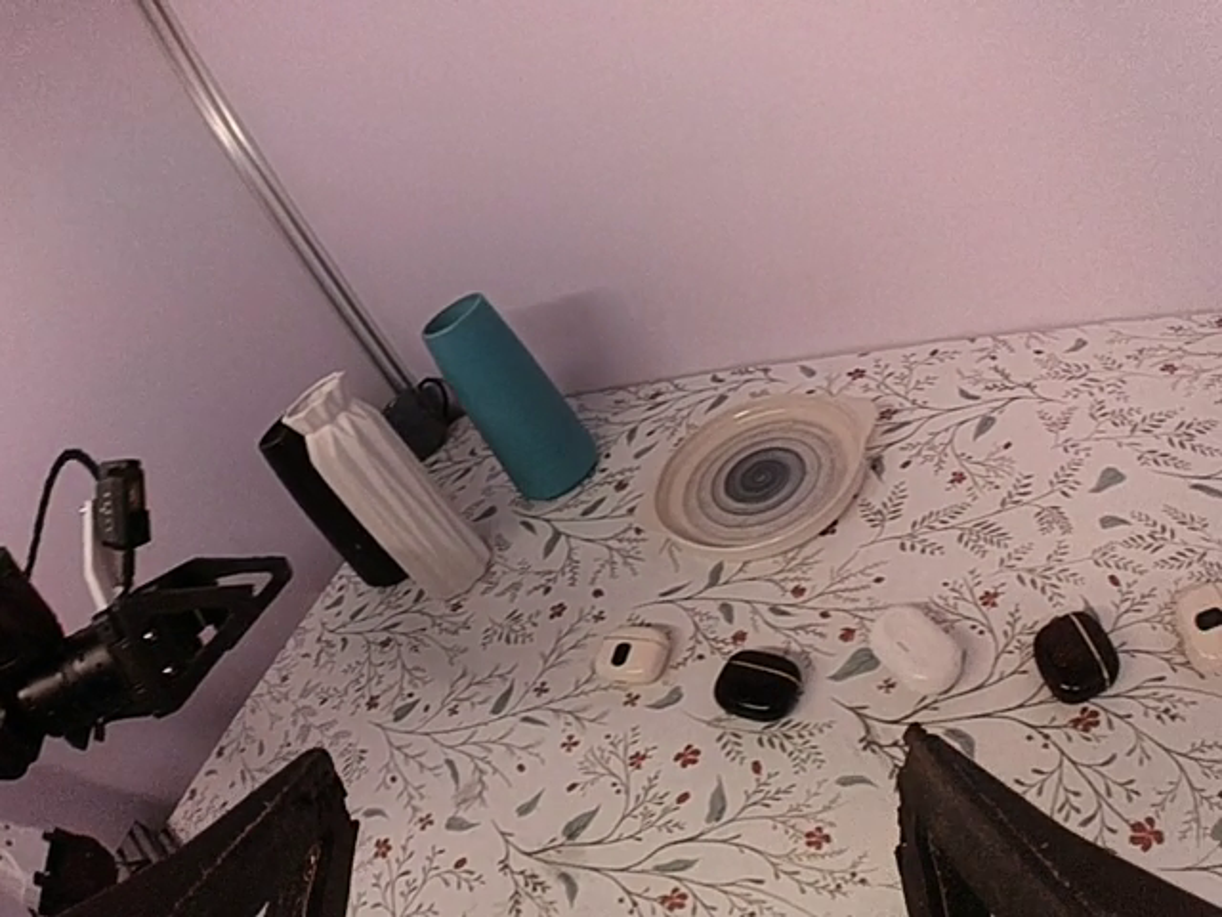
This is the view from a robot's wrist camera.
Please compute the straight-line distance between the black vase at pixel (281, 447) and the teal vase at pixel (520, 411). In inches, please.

9.7 inches

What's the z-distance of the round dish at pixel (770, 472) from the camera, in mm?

537 millimeters

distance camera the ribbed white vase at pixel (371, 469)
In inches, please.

21.4 inches

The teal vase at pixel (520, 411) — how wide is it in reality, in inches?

3.3 inches

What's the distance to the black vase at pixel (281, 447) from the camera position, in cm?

59.7 centimeters

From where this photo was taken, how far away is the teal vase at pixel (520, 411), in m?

0.618 meters

